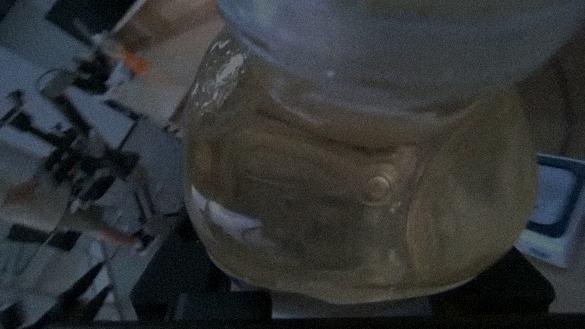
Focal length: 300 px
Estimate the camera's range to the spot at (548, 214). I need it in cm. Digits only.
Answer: 32.6
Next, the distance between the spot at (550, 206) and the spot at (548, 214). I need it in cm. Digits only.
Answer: 1.1
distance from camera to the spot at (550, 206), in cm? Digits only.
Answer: 32.7
